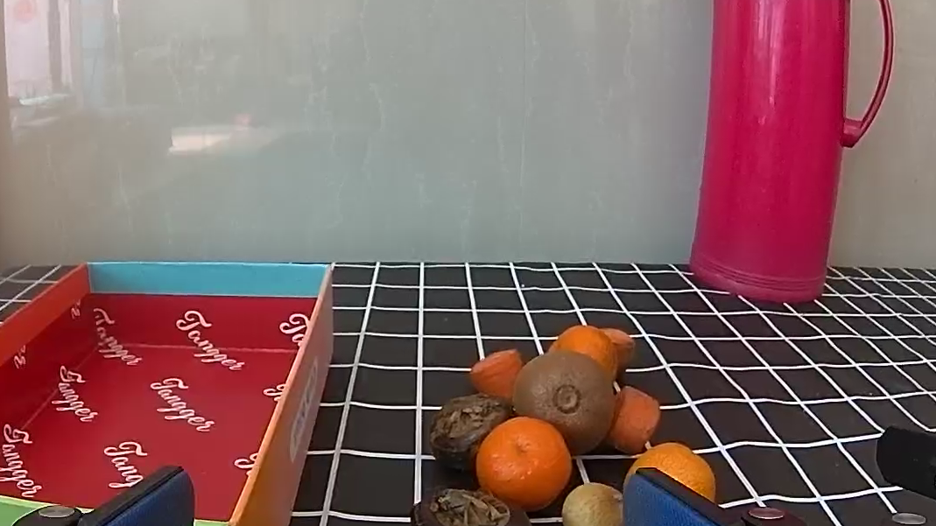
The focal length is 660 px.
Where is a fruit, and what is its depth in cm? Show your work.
Location: (546, 435)
Opposite edges: (482, 441), (567, 481)
Apparent size = √((567 - 482)² + (481 - 441)²) = 94 px
Actual size ≈ 3.7 cm
Distance from the camera = focal length · actual size / apparent size = 660 · 3.7 / 94 = 26.0 cm
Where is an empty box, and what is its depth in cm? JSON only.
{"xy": [97, 411], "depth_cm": 31.5}
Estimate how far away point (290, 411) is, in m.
0.243
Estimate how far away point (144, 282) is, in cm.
37.7
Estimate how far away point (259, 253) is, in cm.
59.8
